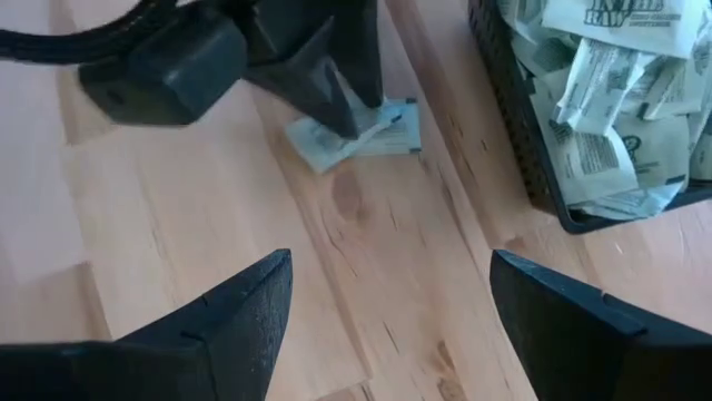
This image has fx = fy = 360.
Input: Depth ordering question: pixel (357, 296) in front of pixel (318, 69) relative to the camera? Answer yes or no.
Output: No.
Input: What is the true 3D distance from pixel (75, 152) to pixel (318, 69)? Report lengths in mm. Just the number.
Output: 168
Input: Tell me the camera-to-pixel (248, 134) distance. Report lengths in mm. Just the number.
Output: 218
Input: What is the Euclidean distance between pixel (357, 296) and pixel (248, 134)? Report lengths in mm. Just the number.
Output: 116
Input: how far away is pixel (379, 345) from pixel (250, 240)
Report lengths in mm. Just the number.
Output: 96
